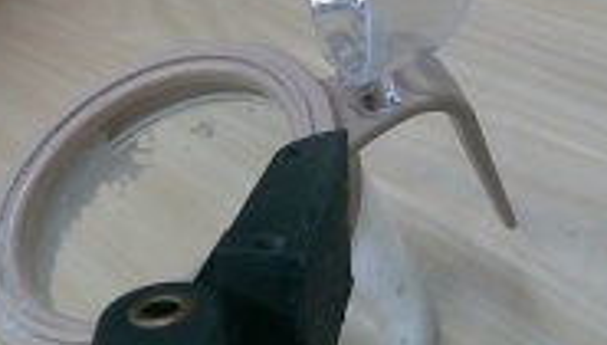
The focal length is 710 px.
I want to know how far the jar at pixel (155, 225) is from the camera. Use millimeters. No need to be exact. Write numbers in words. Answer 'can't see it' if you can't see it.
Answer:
Two hundred seventy-four millimetres.
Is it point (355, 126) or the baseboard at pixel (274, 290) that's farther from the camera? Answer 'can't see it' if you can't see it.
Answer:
can't see it
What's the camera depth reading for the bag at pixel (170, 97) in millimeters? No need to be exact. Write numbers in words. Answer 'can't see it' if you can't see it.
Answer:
can't see it
